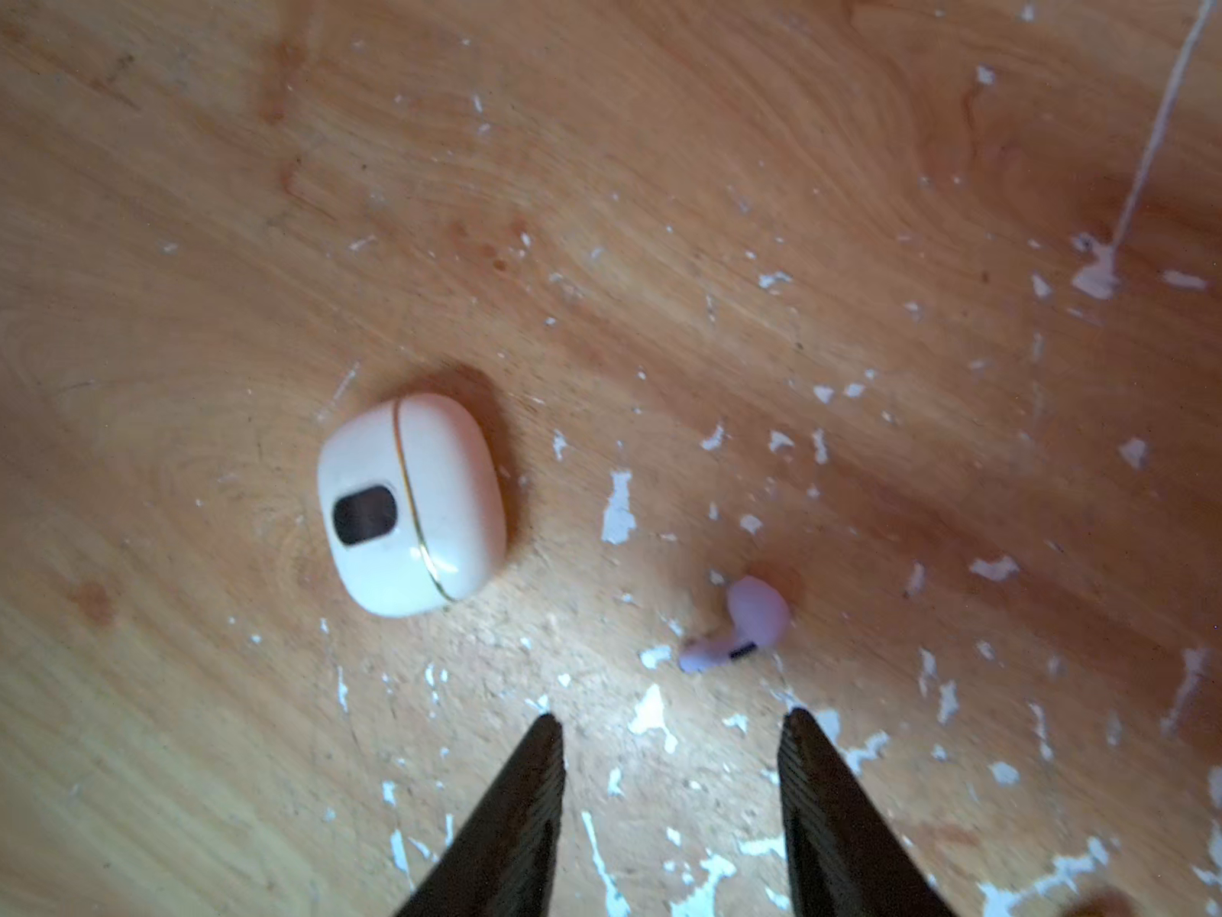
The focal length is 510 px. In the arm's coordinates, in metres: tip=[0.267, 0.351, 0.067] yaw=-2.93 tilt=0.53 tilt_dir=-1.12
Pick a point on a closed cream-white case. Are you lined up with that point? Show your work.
Closed cream-white case: pixel (411, 505)
Spot straight below the gripper: (692, 650)
Offset right in the picture: about -0.069 m
Offset up in the picture: about 0.037 m
Picture right, in the arm's axes = (cos(yaw), sin(yaw)) = (cos(-2.93), sin(-2.93)) = (-0.978, -0.210)
Picture up, in the arm's axes = (-sin(yaw), cos(yaw)) = (0.210, -0.978)
Move = offset right * picture right + offset up * picture up = -0.069 * (-0.978, -0.210) + 0.037 * (0.210, -0.978) = (0.075, -0.022) m
Goal = tip + move = (0.267, 0.351) + (0.075, -0.022) = (0.342, 0.329) m
Length of the move = sqrt(0.075^2 + (-0.022)^2) = 0.078 m
Lined up (within 0.02 m)? 0.078 >= 0.02, so no
